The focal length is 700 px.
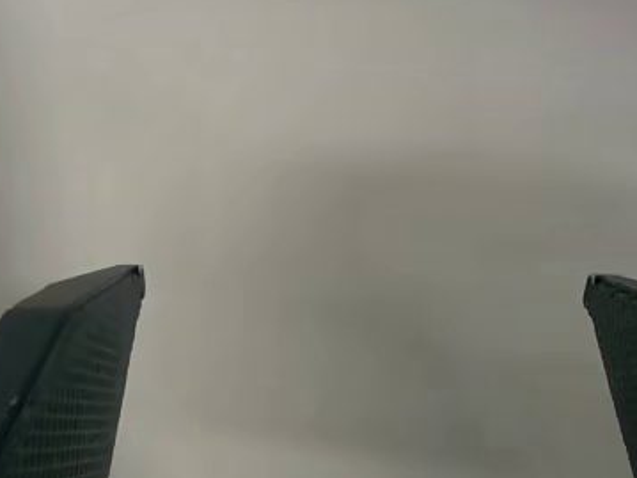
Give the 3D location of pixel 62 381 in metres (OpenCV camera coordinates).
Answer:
(-0.026, 0.014, 0.070)

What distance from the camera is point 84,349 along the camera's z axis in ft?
0.253

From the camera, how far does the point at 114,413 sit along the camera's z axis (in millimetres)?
89

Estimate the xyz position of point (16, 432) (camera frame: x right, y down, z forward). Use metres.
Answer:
(-0.026, 0.017, 0.060)

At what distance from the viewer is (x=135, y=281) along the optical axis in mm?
100

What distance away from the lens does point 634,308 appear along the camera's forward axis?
0.292 ft

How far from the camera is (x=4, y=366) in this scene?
2.58 inches

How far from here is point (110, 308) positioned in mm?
89

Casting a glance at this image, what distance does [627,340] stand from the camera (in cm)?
9.1

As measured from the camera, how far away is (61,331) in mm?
71

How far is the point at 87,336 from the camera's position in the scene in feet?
0.256

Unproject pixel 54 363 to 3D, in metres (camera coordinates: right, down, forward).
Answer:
(-0.026, 0.012, 0.068)
